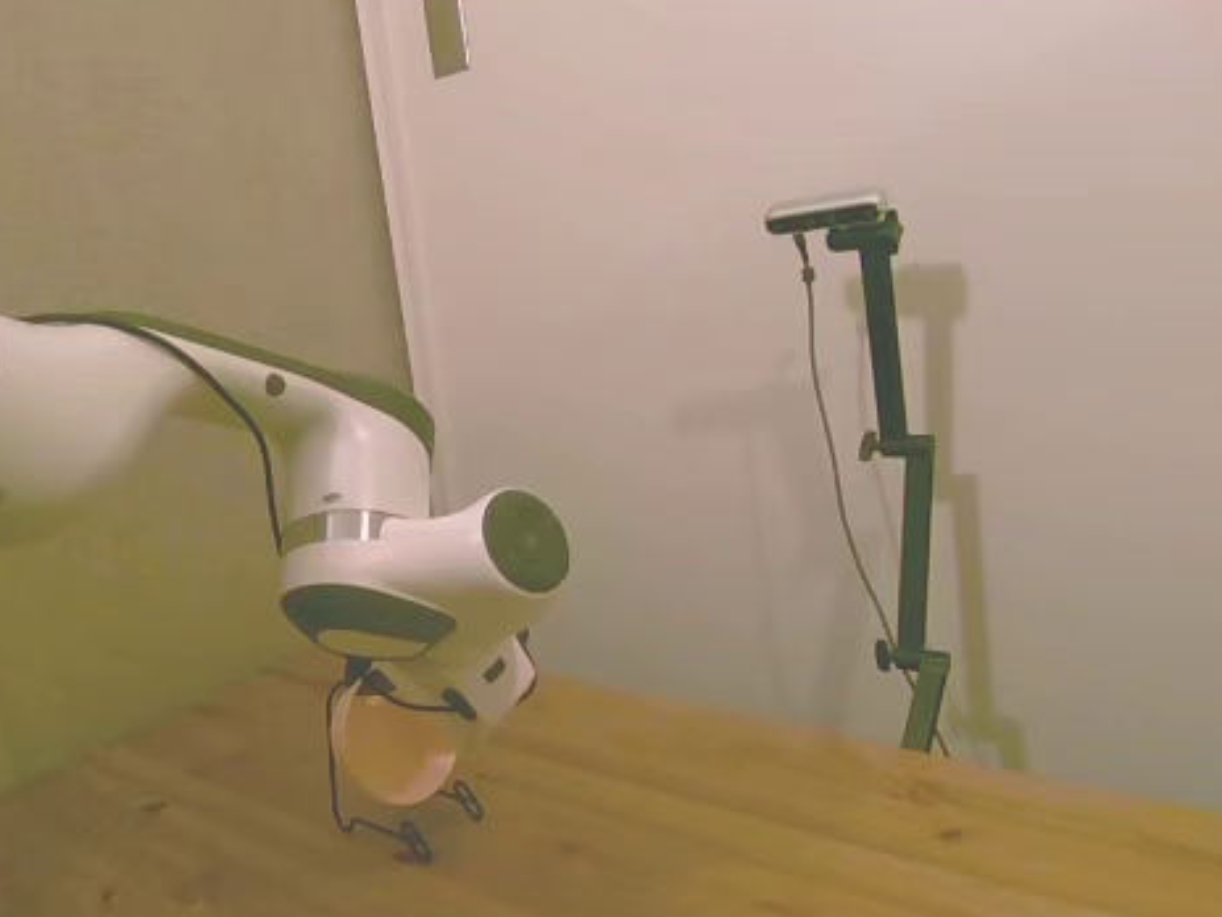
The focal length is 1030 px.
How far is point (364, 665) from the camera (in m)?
0.861
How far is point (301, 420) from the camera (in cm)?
64.7
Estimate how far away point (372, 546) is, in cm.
61.9
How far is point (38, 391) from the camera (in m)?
0.464
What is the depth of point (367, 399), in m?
0.660
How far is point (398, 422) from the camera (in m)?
0.665
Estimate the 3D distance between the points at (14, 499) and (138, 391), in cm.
8.5
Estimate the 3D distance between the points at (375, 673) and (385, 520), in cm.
26.2
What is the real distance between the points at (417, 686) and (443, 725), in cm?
4.0
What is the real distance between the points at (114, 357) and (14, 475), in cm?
8.7
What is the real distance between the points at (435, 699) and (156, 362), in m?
0.368
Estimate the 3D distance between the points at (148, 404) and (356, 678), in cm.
41.6
